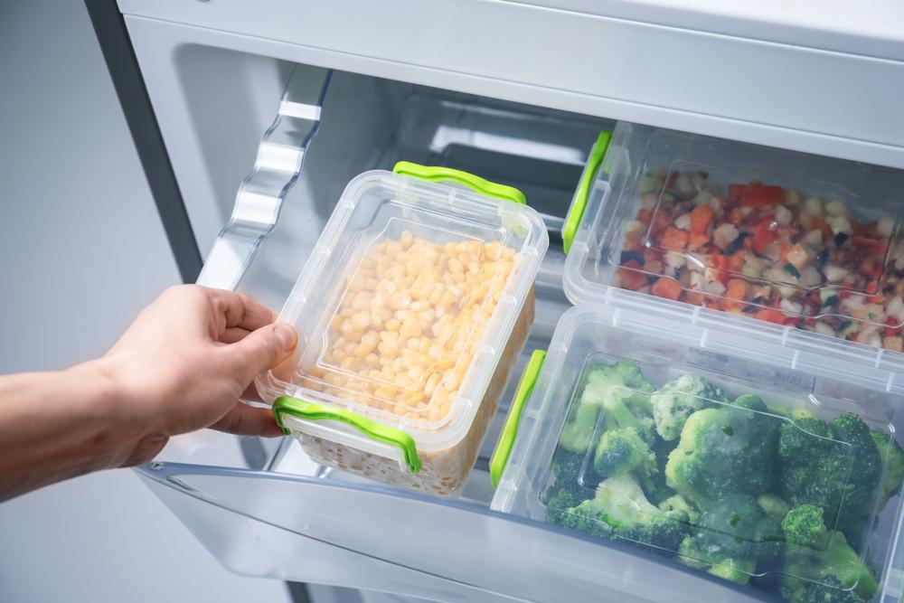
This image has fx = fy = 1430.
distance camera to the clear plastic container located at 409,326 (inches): 32
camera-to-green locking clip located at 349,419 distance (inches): 30
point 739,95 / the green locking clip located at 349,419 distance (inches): 11
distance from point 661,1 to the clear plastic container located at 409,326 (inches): 9
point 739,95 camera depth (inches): 29
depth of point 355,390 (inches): 32
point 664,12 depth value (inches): 29
